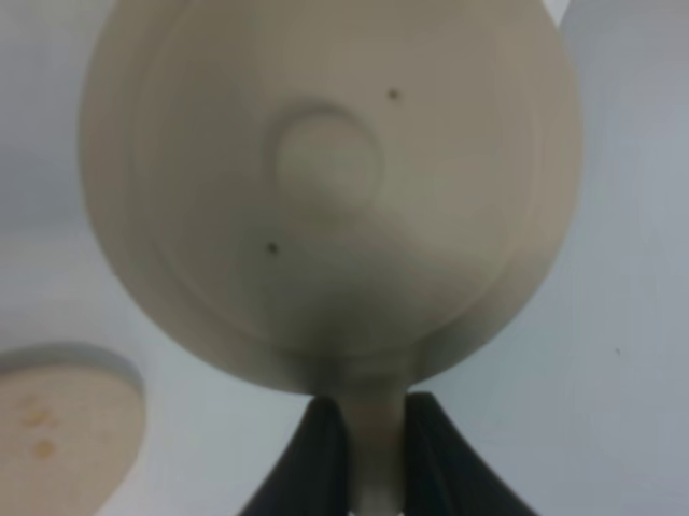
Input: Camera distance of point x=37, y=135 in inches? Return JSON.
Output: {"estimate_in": 7.1}
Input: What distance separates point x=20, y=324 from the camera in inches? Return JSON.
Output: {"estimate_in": 8.2}
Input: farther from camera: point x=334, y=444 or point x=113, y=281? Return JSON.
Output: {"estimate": "point x=113, y=281"}
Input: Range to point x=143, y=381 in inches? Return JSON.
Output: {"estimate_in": 10.4}
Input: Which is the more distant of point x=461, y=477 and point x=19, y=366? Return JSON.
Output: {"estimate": "point x=19, y=366"}
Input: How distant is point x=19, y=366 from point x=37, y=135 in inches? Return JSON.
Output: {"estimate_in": 3.1}
